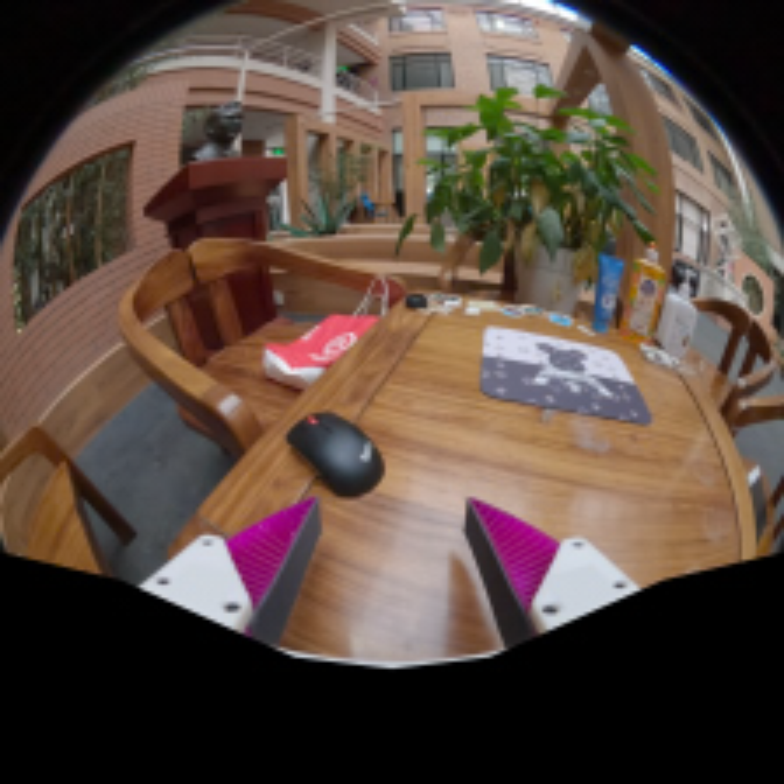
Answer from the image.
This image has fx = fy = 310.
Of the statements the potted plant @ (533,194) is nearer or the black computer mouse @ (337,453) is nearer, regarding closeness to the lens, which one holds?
the black computer mouse is nearer

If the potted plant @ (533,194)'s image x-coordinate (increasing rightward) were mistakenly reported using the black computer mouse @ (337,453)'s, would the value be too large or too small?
too small

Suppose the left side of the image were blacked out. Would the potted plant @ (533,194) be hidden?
no

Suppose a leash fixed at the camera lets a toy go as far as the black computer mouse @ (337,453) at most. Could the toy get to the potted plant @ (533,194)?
no

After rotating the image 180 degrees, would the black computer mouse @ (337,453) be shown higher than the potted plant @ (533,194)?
yes

